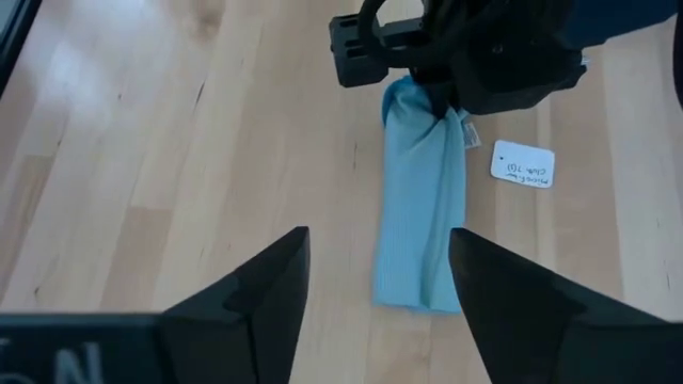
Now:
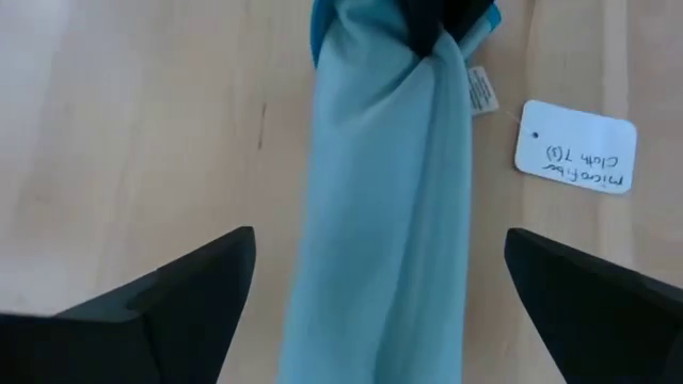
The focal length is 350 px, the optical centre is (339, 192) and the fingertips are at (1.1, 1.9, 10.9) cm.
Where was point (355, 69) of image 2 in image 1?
[405, 127]
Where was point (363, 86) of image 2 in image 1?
[409, 136]
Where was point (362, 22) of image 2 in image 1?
[408, 103]
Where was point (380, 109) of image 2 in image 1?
[418, 147]
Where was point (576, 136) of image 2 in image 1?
[523, 158]
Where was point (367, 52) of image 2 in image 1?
[411, 117]
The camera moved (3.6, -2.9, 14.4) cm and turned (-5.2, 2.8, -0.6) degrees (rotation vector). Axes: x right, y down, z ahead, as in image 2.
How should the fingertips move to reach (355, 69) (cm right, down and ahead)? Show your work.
Same point in image 1: (405, 127)
Lens distortion: small
Corrected for the turn = (405, 127) rotated by (5.2, -2.8, 0.6) degrees = (389, 95)
Parallax in x = 389 - 355 = 34 px
Pixels from centre = 389 - 339 = 50 px
Depth = (focal length · move right - pixels from centre · move ahead) / parallax = (350 · 3.6 - 50 · 14.4) / 34 = (1260 - 720) / 34 = 540 / 34 = 15.9 cm
Right of the camera = (x - centre x) · depth / focal length = (355 - 339) · 15.9 / 350 = 0.7 cm
Down from the camera = (y - centre y) · depth / focal length = (69 - 192) · 15.9 / 350 = -5.6 cm
From the fingertips = (right, down, depth) - fingertips = (0.7, -5.6, 15.9) - (1.1, 1.9, 10.9) = (-0.4, -7.5, 5.0) cm
Would the fingertips close on that exact spot? no
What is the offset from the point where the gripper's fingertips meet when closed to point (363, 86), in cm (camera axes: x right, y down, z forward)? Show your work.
Same point in image 1: (409, 136)
Lens distortion: small
Corrected for the turn = (409, 136) rotated by (5.2, -2.8, 0.6) degrees = (393, 104)
Parallax in x = 393 - 363 = 30 px
Pixels from centre = 393 - 339 = 54 px
Depth = (focal length · move right - pixels from centre · move ahead) / parallax = (350 · 3.6 - 54 · 14.4) / 30 = (1260 - 777.6) / 30 = 482.4 / 30 = 16.1 cm
Right of the camera = (x - centre x) · depth / focal length = (363 - 339) · 16.1 / 350 = 1.1 cm
Down from the camera = (y - centre y) · depth / focal length = (86 - 192) · 16.1 / 350 = -4.9 cm
From the fingertips = (right, down, depth) - fingertips = (1.1, -4.9, 16.1) - (1.1, 1.9, 10.9) = (0.0, -6.8, 5.2) cm
Would the fingertips close on that exact spot? no
